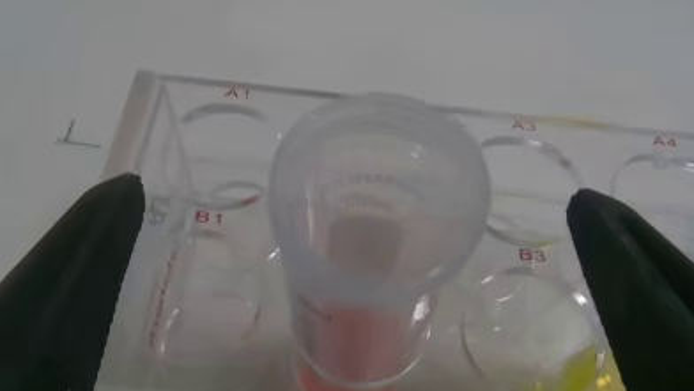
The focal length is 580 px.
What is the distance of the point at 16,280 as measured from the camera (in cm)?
8.3

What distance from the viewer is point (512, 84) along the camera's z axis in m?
0.25

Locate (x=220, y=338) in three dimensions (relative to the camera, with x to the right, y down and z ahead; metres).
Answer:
(-0.041, 0.046, 0.180)

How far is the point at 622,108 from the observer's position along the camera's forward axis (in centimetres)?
25.0

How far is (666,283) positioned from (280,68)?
0.18 meters

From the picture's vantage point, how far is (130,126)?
0.730ft

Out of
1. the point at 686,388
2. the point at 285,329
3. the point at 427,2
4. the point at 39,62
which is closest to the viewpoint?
the point at 686,388

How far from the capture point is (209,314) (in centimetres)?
18.3

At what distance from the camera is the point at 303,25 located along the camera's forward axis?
10.18 inches

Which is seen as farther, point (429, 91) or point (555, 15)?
point (555, 15)

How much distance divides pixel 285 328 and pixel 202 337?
27 mm

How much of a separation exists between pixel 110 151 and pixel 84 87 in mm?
37

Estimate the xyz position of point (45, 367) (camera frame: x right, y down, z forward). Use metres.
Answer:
(-0.041, 0.023, 0.074)

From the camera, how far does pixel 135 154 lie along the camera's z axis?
0.21m

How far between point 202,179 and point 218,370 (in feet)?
0.23

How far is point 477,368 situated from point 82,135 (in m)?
0.17

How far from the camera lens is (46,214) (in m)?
0.20

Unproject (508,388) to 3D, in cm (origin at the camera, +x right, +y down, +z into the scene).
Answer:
(5.1, 6.1, 18.1)

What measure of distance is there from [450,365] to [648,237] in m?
0.10

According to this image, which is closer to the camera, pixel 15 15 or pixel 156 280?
pixel 156 280

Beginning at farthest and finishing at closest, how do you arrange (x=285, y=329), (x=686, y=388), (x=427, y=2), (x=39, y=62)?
1. (x=427, y=2)
2. (x=39, y=62)
3. (x=285, y=329)
4. (x=686, y=388)

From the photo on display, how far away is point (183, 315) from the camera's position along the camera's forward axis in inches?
7.20

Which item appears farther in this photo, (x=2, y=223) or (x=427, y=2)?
(x=427, y=2)
